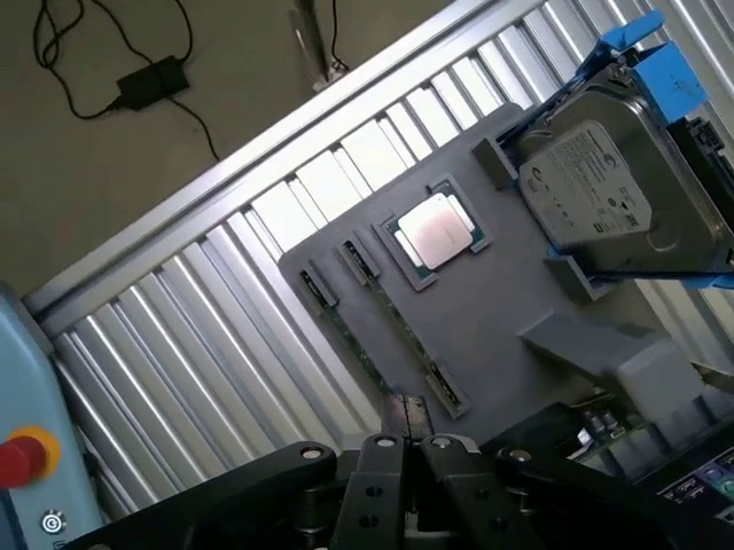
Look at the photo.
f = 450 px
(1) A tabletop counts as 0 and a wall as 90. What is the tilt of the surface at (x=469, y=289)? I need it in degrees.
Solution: 0 deg
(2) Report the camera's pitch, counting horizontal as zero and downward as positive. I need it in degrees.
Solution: 89 deg
